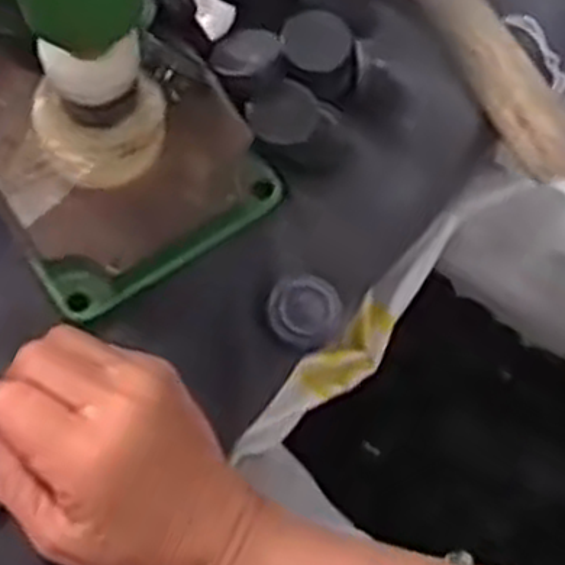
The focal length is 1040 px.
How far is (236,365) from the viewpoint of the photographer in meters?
0.467

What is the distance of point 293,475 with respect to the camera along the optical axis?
1.913ft

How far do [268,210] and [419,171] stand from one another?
7.7cm

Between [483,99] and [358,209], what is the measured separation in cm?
7.9

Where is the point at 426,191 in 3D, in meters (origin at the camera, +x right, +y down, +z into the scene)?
(0.069, -0.044, 0.509)

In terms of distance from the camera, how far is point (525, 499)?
2.357ft

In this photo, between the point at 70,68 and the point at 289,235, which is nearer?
the point at 70,68

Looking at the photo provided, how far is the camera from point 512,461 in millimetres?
726

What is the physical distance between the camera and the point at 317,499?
568 mm

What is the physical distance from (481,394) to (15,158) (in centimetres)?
40.9

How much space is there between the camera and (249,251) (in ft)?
1.588

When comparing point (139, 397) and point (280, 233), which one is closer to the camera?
point (139, 397)

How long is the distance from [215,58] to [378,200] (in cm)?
10.3

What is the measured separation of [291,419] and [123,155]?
232 mm

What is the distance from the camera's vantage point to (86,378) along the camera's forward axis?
39.4 cm

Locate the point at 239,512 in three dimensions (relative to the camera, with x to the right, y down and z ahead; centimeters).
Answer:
(-1.7, 9.0, 41.5)

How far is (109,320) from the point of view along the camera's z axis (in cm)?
47.1

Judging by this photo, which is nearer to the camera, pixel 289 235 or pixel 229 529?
pixel 229 529

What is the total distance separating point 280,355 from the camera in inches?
18.56

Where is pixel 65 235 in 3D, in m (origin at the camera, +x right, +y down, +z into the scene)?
(-0.095, -0.020, 0.446)

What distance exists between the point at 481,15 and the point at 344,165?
0.317 feet
